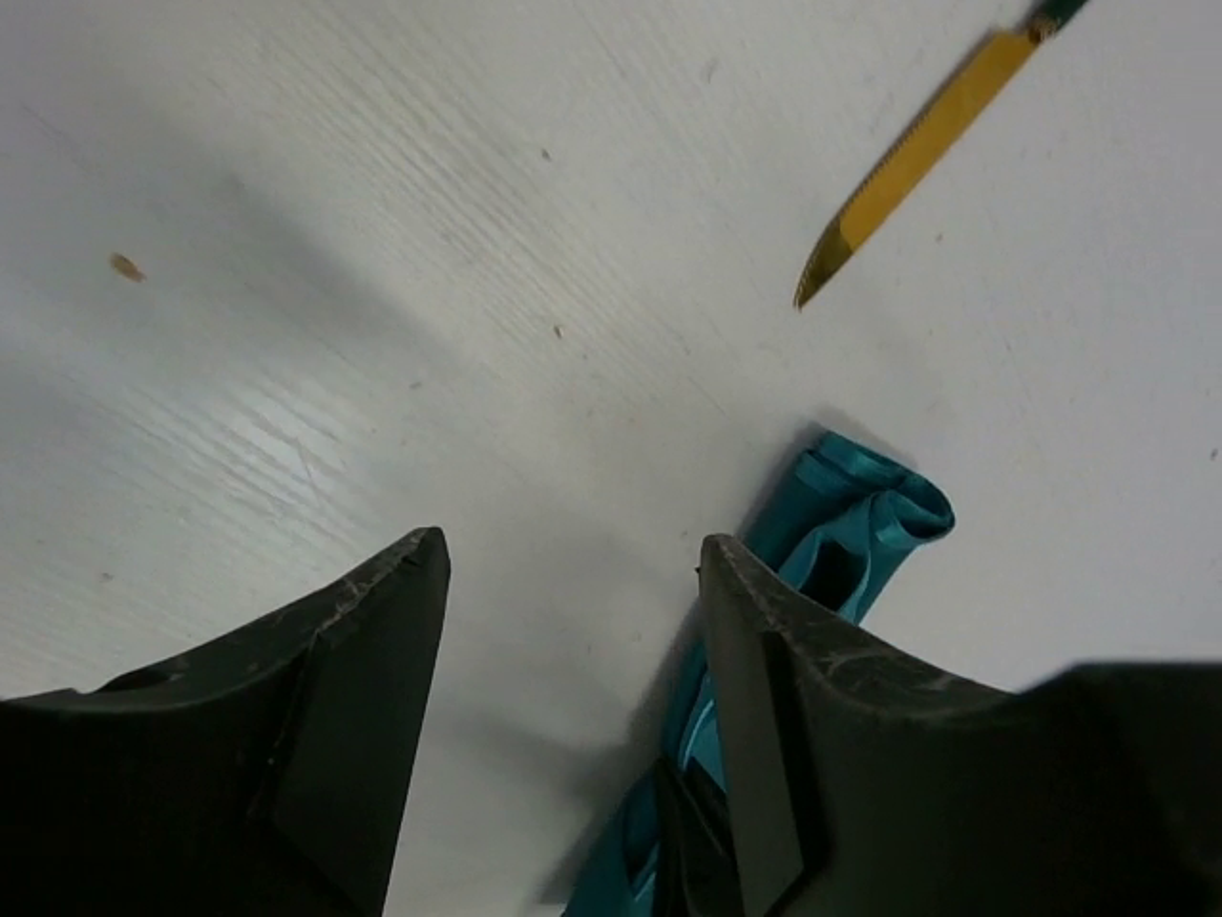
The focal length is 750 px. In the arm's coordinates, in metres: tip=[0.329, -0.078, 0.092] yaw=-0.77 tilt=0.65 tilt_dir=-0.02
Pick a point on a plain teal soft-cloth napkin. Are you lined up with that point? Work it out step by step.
Plain teal soft-cloth napkin: at (842, 520)
Going straight down, the gripper lands at: (445, 416)
Offset right in the image ≈ 0.133 m
Offset up in the image ≈ -0.056 m
Image right, in the arm's axes = (cos(yaw), sin(yaw)) = (cos(-0.77), sin(-0.77)) = (0.718, -0.696)
Image up, in the arm's axes = (-sin(yaw), cos(yaw)) = (0.696, 0.718)
Move = offset right × image right + offset up × image up = 0.133 × (0.718, -0.696) + (-0.056) × (0.696, 0.718) = (0.057, -0.133) m
New position = tip + move = (0.329, -0.078) + (0.057, -0.133) = (0.386, -0.211) m
Length of the move = √(0.057² + (-0.133)²) = 0.145 m
Lined up (within 0.02 m)? 0.145 ≥ 0.02, so no
